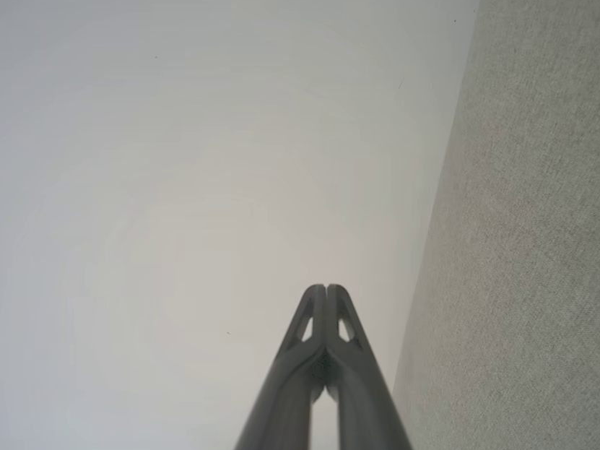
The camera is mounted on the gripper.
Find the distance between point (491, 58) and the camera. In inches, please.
10.3 inches from the camera.

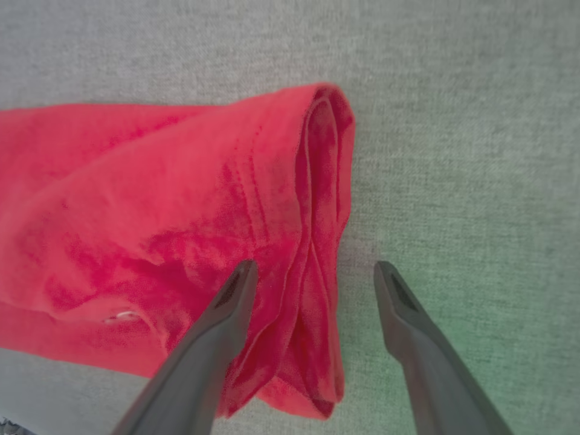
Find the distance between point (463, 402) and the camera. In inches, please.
2.3 inches from the camera.

